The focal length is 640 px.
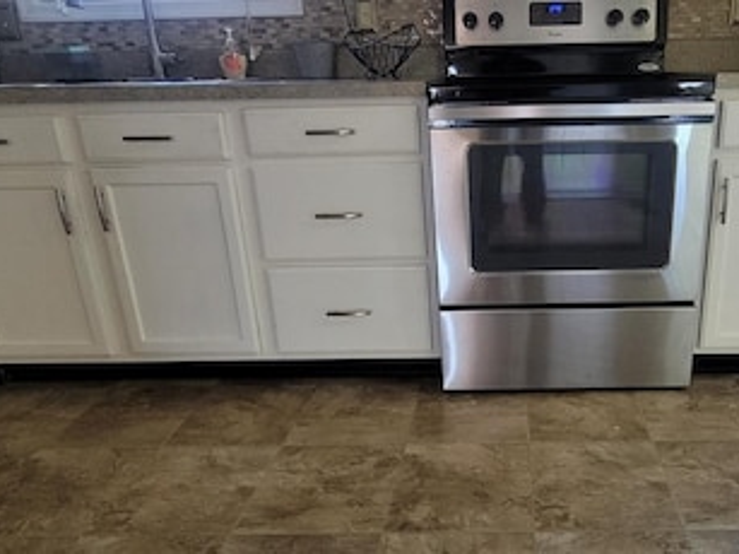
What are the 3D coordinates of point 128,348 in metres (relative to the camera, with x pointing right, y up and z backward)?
(-0.68, -0.21, -2.05)

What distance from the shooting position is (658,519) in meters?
1.23

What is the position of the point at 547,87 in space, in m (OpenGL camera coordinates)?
(0.43, 0.46, -1.48)

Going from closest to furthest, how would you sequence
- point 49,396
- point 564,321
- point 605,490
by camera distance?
point 605,490 < point 564,321 < point 49,396

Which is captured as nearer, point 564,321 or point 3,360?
point 564,321

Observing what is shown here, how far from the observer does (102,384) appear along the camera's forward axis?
2.15m

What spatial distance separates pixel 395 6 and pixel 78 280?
1.28 m

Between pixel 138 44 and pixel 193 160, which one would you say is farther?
pixel 138 44

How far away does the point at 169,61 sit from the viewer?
89.9 inches

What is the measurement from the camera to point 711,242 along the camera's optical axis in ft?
5.15

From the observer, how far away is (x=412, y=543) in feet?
4.15

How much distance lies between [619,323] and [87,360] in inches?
62.0

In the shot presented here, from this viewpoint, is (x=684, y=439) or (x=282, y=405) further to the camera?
(x=282, y=405)

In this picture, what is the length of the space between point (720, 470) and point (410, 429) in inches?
30.4

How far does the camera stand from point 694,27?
1936 mm

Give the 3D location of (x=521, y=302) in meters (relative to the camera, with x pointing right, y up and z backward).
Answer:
(0.42, -0.07, -1.70)

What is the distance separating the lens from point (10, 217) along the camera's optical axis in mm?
1934

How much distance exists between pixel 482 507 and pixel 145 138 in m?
1.24

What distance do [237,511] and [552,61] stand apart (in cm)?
146

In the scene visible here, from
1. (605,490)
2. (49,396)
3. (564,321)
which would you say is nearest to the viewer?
(605,490)

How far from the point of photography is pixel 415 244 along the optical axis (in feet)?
5.71

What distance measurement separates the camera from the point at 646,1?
1.73m

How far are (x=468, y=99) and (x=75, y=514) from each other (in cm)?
127
